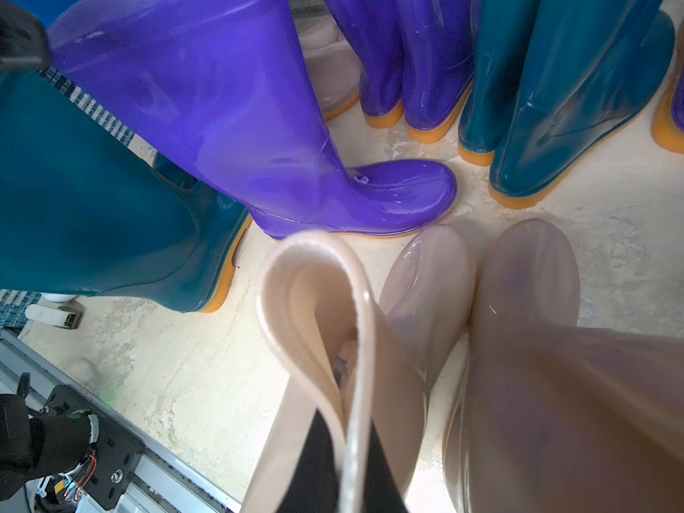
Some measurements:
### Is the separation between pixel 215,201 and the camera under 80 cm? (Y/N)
Y

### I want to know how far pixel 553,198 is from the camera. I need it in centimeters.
31.9

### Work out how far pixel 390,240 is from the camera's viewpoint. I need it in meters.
0.360

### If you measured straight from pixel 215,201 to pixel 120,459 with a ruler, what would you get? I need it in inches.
12.9

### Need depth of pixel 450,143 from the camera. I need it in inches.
15.0

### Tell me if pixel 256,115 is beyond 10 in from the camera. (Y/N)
N

